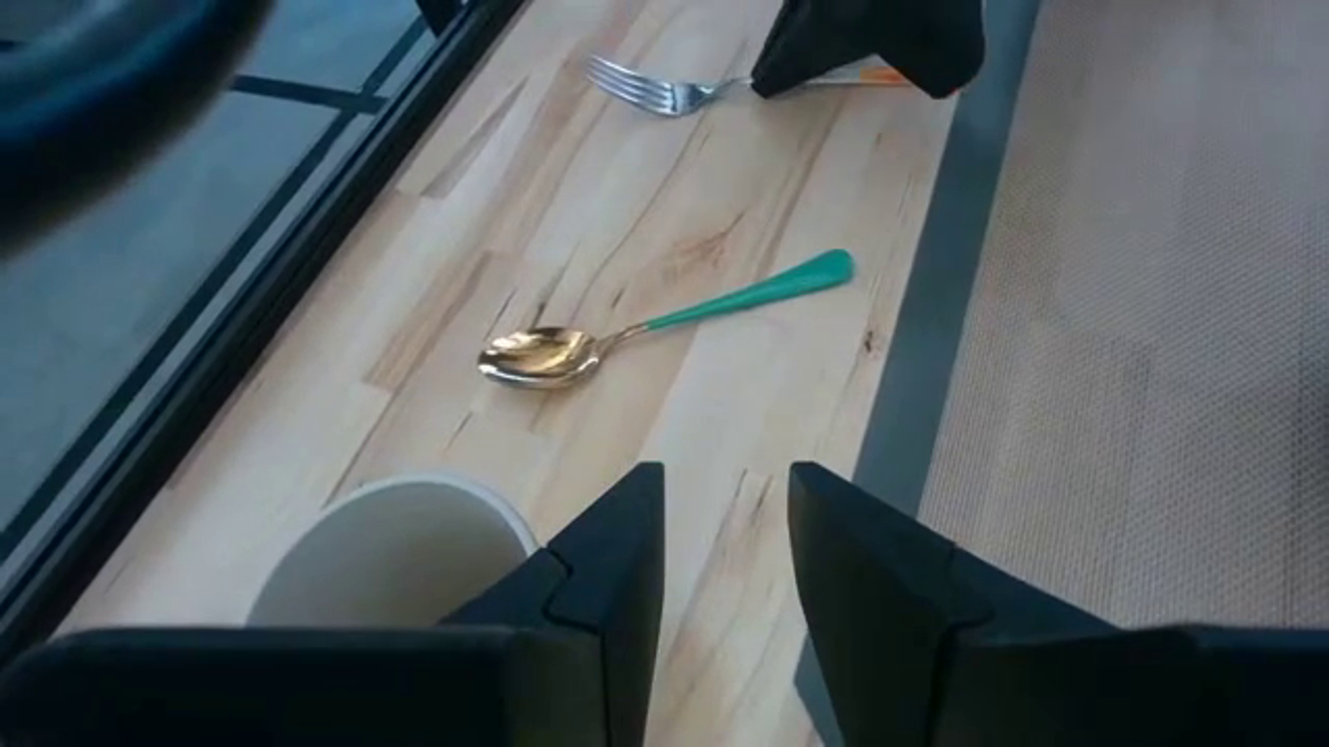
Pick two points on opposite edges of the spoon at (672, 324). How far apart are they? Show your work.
Real span ≈ 17.2 cm
Edge pixels: (482, 375), (848, 279)
Span in the image = √((848 − 482)² + (375 − 279)²) = 378 px
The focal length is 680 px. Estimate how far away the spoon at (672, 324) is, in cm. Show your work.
Depth = focal length × real span ÷ span in the image = 680 × 17.2 ÷ 378 = 30.9 cm
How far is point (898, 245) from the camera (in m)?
0.301
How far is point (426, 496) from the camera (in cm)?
17.6
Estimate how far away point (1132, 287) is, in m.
0.266
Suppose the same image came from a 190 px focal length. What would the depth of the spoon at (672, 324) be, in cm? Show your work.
Depth = focal length × real span ÷ span in the image = 190 × 17.2 ÷ 378 = 8.6 cm
